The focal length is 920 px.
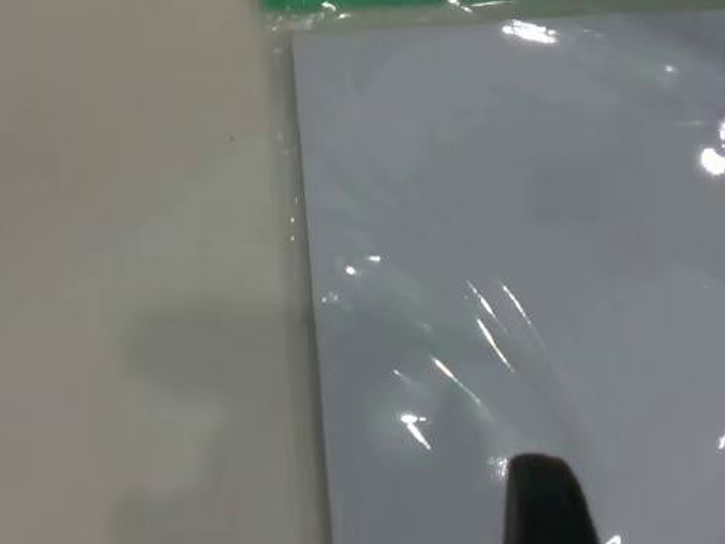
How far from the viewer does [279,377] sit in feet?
1.080

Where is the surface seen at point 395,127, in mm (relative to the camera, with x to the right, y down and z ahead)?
(12, -53, 341)

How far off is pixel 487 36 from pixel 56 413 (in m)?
0.207

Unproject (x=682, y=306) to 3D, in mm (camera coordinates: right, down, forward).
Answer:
(118, 13, 341)

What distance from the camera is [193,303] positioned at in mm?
330

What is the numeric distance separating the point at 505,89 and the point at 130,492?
198 millimetres

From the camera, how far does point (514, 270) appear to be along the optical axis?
13.31 inches

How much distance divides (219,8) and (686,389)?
0.221m

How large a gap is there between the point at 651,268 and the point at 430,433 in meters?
0.103

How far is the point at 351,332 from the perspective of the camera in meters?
0.332

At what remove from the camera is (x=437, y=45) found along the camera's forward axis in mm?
346

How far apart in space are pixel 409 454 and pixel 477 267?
72mm

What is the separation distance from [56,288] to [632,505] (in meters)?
0.220

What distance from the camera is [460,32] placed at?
13.67 inches

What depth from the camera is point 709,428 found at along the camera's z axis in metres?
0.336

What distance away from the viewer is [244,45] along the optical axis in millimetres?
343

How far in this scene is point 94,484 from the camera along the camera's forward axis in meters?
0.320

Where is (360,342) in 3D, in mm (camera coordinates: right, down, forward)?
(-1, 26, 331)
